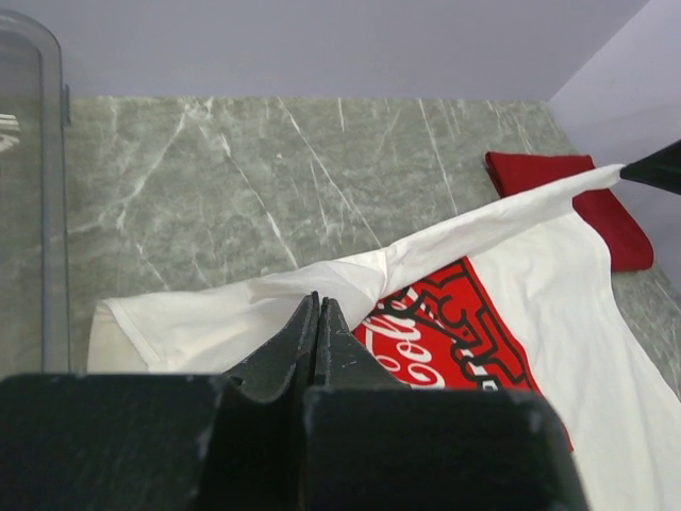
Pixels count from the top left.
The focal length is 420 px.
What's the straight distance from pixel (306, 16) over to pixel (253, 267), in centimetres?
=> 28 cm.
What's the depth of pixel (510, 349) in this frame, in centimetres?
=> 48 cm.
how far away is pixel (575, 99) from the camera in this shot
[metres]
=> 0.79 m.
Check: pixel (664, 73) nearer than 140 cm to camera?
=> Yes.
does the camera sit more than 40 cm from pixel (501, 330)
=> Yes.
